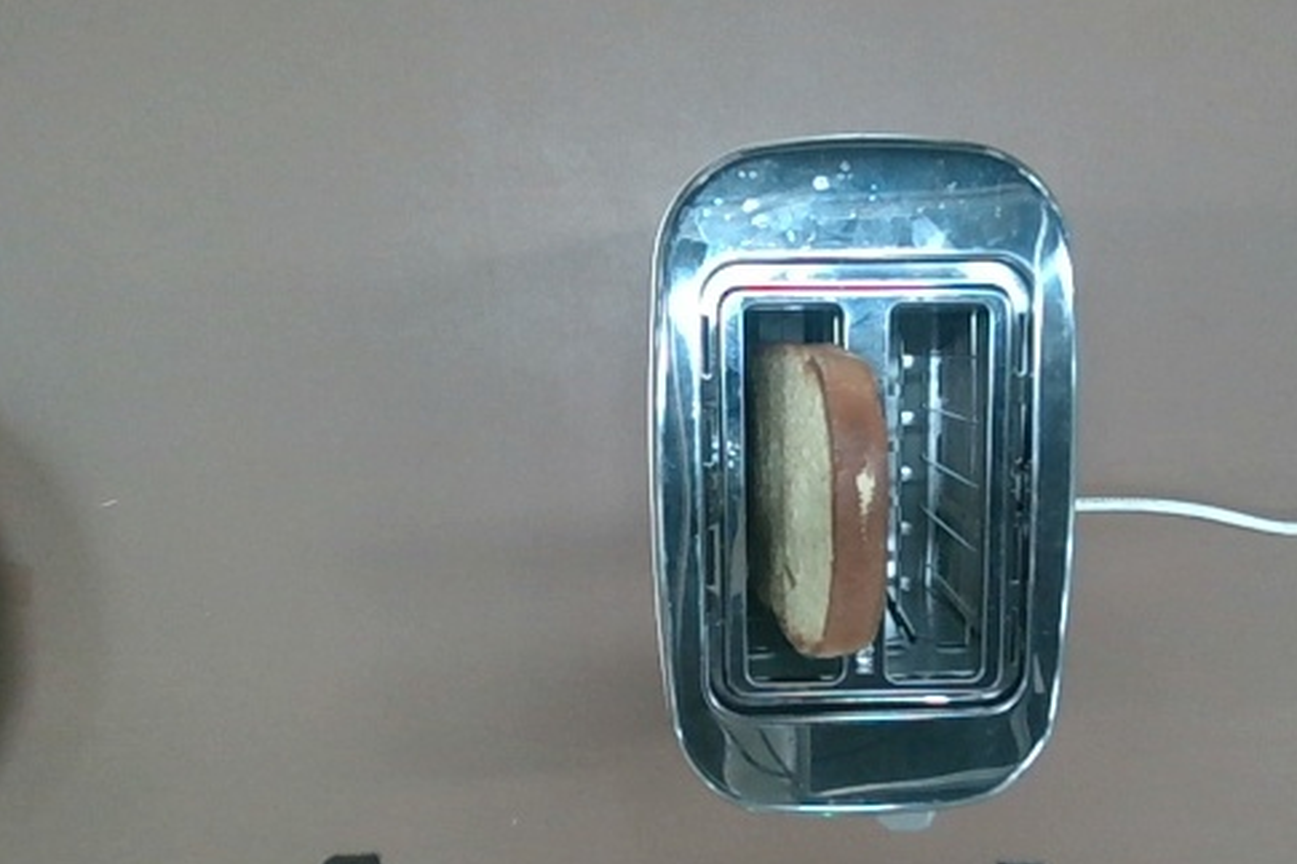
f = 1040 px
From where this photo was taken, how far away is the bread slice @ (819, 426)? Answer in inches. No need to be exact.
13 in

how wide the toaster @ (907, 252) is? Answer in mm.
152 mm

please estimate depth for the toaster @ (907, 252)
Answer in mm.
361 mm

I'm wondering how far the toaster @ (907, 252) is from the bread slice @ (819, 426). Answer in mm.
78 mm

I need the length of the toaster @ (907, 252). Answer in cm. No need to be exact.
25 cm

